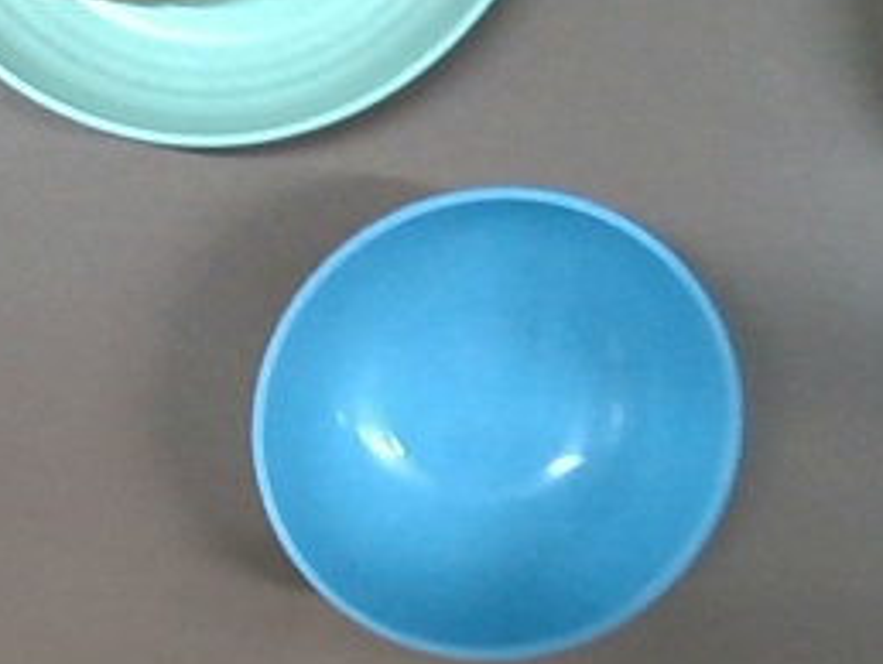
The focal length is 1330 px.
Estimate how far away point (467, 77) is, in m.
0.398
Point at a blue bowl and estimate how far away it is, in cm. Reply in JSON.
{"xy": [494, 436], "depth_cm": 41.5}
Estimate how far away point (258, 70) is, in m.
0.389
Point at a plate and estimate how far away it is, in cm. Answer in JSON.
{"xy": [289, 56], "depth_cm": 38.9}
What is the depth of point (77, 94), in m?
0.384
